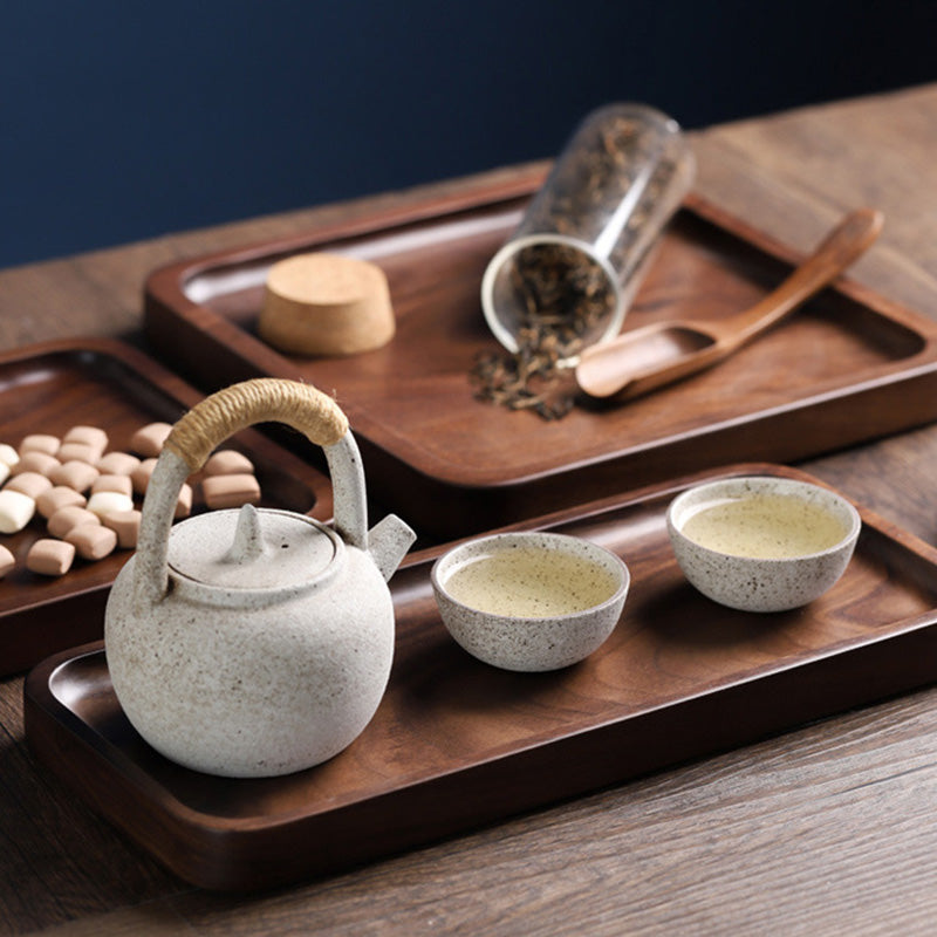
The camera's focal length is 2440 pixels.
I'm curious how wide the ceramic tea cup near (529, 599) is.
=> 7.1 cm
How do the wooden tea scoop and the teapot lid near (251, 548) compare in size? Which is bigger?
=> the wooden tea scoop
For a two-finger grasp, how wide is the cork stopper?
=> 6.1 cm
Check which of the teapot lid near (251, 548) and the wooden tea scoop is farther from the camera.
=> the wooden tea scoop
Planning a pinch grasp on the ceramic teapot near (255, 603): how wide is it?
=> 9.6 cm
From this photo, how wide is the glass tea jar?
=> 6.4 cm
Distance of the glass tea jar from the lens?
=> 117.9 cm
